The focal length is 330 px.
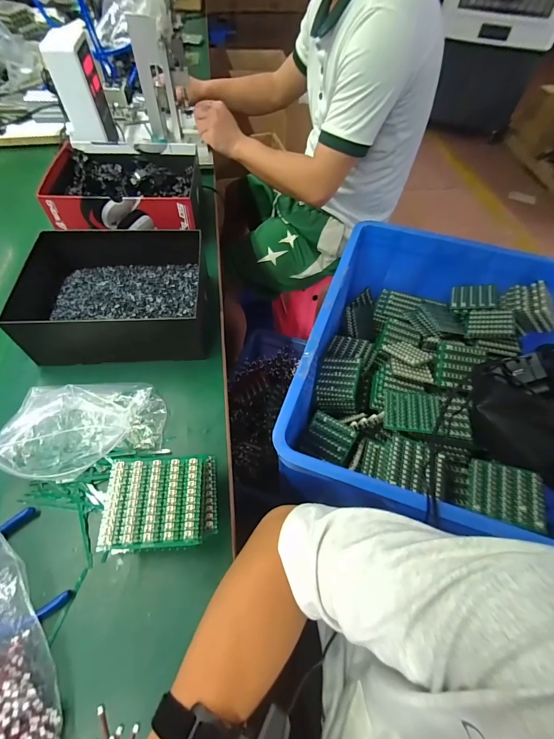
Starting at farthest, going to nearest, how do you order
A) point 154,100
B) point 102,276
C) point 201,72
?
1. point 201,72
2. point 154,100
3. point 102,276

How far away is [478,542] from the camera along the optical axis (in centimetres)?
20.6

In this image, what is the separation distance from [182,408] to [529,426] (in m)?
0.49

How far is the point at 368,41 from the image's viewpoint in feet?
1.90

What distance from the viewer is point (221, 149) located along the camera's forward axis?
77.6 centimetres

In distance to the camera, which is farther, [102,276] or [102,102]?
[102,102]

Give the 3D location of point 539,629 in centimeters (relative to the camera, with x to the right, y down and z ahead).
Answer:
(12.1, 12.0, 14.6)

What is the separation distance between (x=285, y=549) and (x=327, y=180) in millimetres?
730

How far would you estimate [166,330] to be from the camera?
50.6cm

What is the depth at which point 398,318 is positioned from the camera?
2.516 ft

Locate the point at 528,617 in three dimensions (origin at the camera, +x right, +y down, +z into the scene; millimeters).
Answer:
(121, 120, 152)

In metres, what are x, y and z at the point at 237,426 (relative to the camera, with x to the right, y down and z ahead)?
(-0.098, 0.146, 0.812)

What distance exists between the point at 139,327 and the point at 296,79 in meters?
0.92

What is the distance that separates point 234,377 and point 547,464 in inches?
25.24

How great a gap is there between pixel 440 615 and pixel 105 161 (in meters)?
0.84

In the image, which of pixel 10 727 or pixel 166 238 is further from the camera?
pixel 166 238

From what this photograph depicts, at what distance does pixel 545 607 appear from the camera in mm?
151

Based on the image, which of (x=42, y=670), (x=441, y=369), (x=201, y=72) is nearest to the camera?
(x=42, y=670)

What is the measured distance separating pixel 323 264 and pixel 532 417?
2.124ft

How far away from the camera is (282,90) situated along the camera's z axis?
3.201 ft

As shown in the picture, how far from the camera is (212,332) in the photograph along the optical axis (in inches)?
19.44

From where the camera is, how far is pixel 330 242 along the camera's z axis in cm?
89.9

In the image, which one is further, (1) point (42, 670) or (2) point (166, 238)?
(2) point (166, 238)
